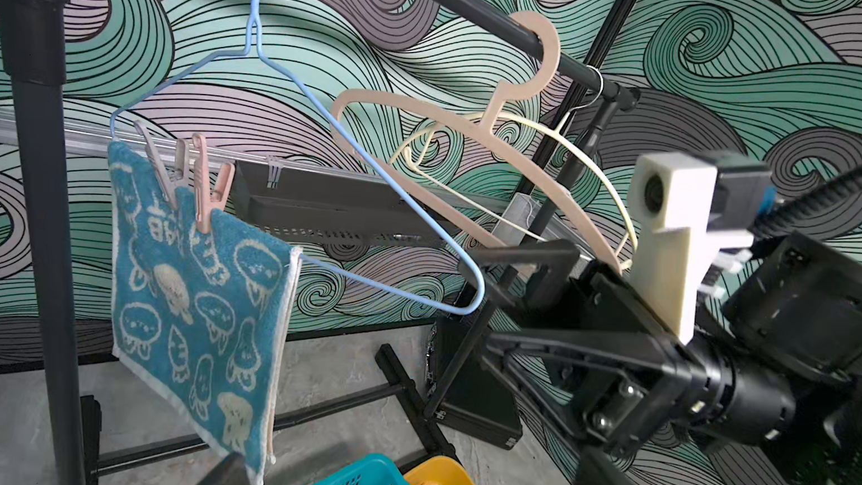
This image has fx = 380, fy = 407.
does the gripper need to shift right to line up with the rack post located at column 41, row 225 no
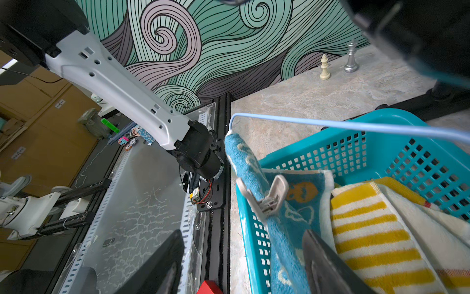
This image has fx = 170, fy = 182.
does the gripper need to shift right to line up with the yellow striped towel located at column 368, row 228 yes
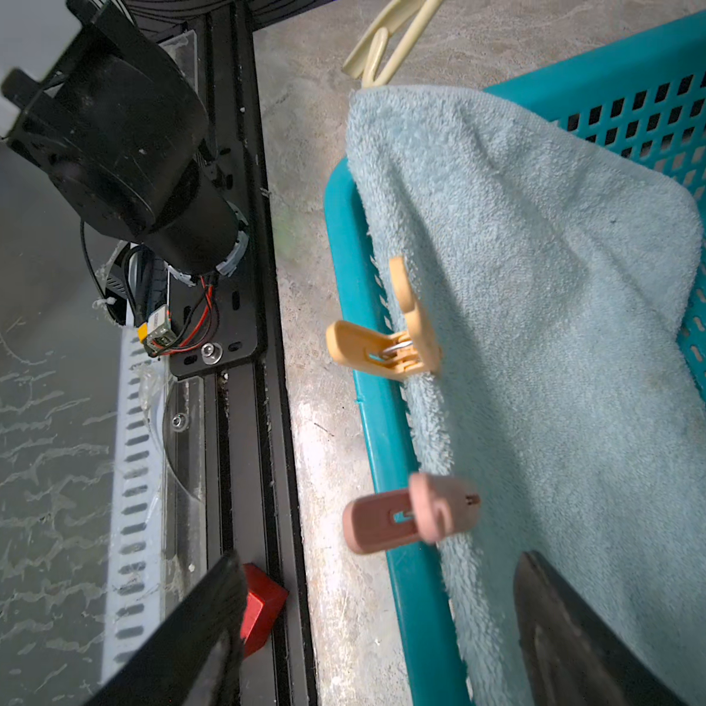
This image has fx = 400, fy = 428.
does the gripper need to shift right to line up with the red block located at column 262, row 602 no
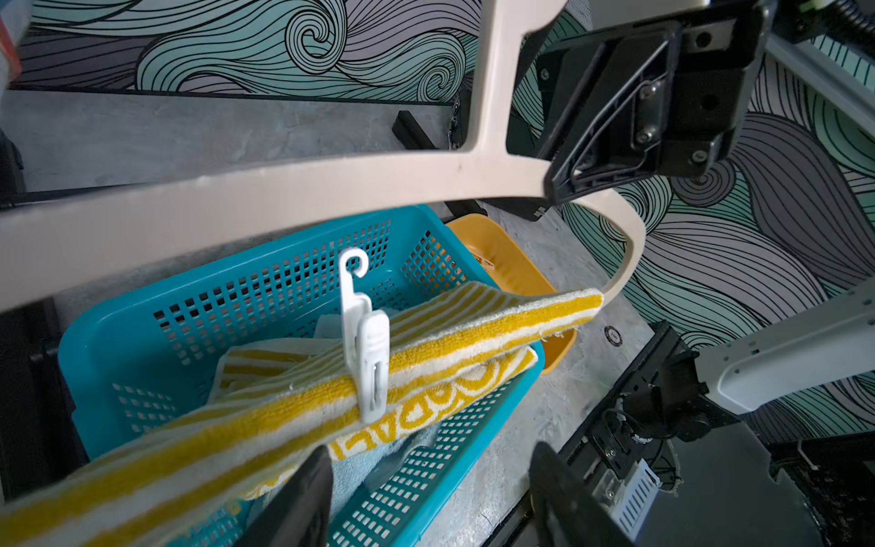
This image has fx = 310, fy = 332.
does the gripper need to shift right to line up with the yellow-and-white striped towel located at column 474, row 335 yes
